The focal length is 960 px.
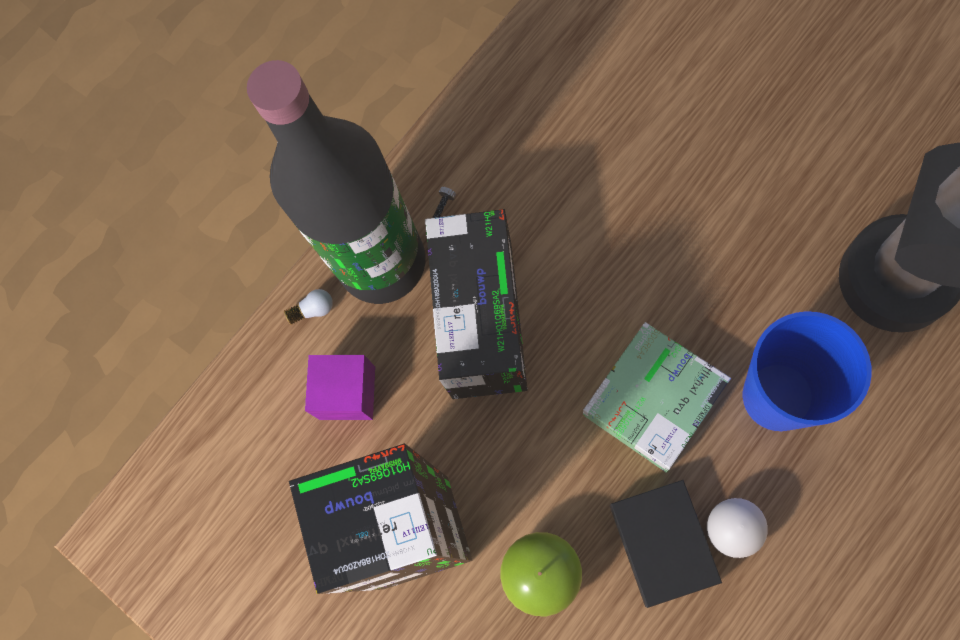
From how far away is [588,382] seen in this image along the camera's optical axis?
768 mm

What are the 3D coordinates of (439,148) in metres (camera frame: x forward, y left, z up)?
(0.832, 0.035, 0.148)

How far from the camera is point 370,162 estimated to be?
61.6cm

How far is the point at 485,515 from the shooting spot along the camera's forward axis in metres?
0.749

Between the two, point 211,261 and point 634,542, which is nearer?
point 634,542

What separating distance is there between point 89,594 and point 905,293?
1.375m

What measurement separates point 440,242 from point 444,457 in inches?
6.76

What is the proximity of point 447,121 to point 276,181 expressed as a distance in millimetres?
259

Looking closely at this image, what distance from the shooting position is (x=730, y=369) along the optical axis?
760 mm

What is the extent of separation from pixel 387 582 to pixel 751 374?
0.287 meters

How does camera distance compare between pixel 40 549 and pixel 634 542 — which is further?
pixel 40 549

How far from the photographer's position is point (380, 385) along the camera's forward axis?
783 mm

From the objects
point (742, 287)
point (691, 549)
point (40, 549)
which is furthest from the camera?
point (40, 549)

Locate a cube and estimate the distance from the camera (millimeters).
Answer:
(340,387), 741 millimeters

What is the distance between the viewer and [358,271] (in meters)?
0.716

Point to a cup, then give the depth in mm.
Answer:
(806, 373), 741 mm

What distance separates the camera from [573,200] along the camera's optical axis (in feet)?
2.653

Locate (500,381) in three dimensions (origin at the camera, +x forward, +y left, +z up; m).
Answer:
(0.724, -0.015, -0.046)

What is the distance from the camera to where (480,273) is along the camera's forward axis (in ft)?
2.342
